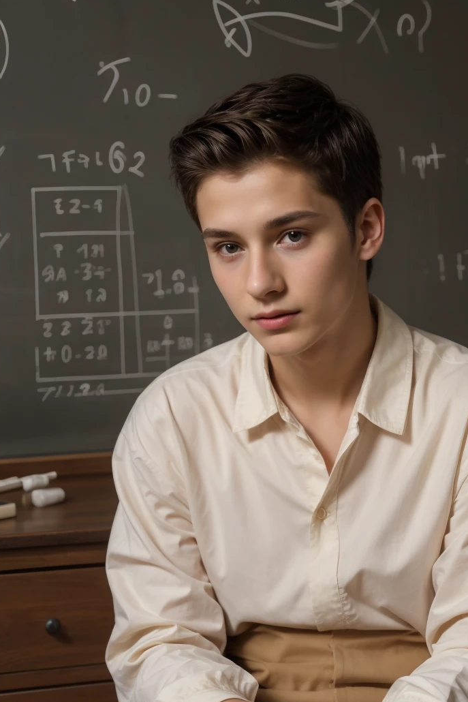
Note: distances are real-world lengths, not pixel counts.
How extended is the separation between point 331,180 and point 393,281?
1.15m

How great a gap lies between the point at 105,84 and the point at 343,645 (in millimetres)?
1329

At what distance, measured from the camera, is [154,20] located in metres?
2.32

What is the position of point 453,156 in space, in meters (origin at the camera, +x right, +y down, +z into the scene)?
(0.52, -0.46, 2.56)

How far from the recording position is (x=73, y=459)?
7.29ft

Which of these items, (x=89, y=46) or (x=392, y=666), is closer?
(x=392, y=666)

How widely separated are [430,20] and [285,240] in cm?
137

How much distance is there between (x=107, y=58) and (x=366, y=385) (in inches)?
45.2

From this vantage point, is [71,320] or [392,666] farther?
[71,320]

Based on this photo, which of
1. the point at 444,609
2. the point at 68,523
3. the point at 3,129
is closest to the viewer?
the point at 444,609

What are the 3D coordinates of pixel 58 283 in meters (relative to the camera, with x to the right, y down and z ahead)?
(-0.36, -0.14, 2.26)

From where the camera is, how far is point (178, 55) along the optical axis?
7.70ft

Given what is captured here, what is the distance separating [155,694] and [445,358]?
1.98 feet

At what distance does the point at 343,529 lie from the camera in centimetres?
146

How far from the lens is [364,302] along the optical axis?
1.55 meters

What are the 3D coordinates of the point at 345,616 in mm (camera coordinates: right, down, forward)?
(151, 359, 1450)

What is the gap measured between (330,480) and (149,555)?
0.27 meters

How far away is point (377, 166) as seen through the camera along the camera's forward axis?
59.4 inches

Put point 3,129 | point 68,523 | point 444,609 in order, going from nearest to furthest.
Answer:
1. point 444,609
2. point 68,523
3. point 3,129

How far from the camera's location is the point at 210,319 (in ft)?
7.82

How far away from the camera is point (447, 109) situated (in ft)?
8.37

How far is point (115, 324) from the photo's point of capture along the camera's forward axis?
7.58ft

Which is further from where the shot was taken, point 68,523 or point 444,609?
point 68,523
